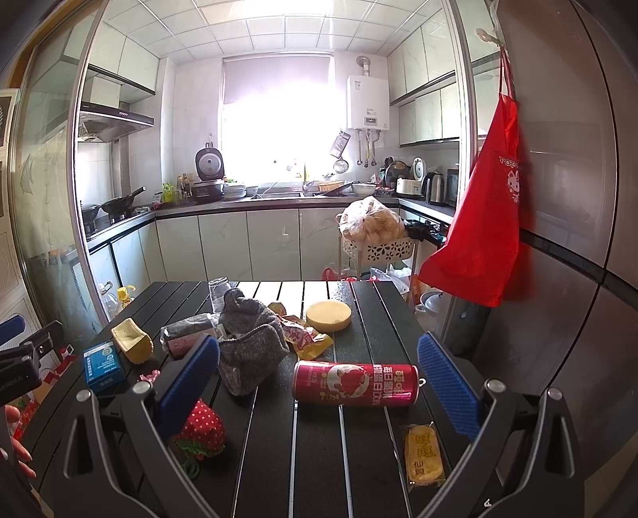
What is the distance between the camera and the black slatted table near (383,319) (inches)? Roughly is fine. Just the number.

19

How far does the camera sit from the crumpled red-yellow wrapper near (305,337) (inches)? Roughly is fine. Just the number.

16

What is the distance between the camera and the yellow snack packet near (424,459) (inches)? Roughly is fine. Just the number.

7

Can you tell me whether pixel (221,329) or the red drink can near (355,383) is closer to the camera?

red drink can near (355,383)

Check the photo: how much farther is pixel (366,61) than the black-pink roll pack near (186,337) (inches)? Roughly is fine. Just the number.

56

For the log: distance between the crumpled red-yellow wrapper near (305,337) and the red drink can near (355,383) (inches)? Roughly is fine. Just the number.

6

